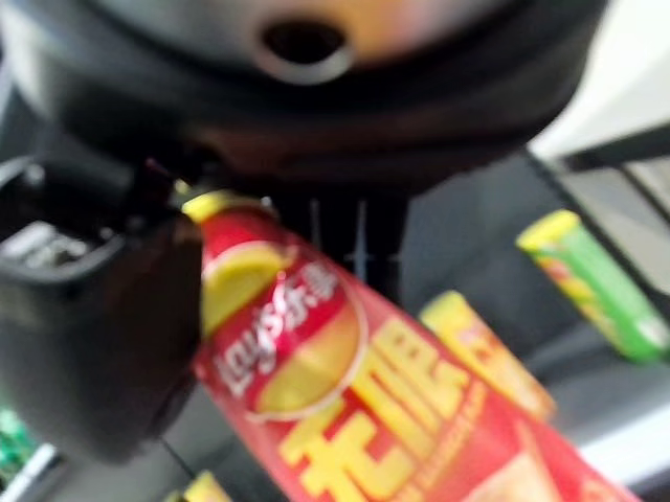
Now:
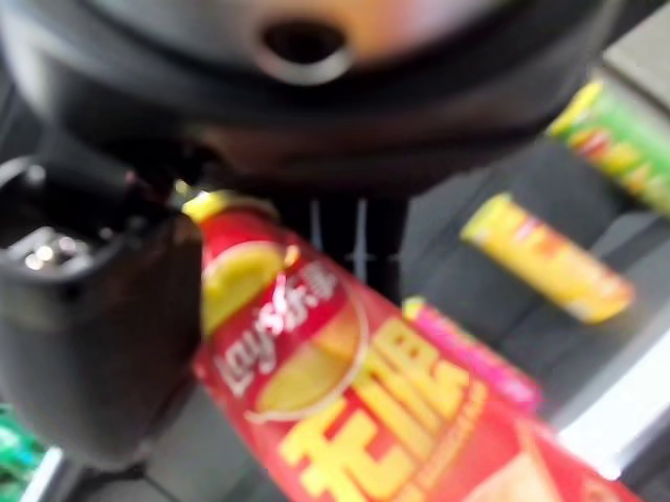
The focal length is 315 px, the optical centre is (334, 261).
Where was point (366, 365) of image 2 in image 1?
moved
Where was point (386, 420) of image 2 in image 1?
moved
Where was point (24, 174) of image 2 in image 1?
on the gripper
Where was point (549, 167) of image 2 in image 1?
[482, 259]
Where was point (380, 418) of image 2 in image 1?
moved
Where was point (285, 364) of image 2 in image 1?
moved
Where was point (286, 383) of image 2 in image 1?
moved
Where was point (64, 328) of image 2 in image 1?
on the gripper
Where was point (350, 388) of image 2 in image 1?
moved
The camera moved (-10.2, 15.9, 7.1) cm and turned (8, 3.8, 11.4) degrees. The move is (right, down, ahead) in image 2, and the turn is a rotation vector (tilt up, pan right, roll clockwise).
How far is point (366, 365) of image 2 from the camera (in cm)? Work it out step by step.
Match in image 1: it moved, so can't triangulate
Estimated depth ≈ 6.5 cm
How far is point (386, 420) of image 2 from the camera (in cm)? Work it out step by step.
Match in image 1: it moved, so can't triangulate
Estimated depth ≈ 6.1 cm
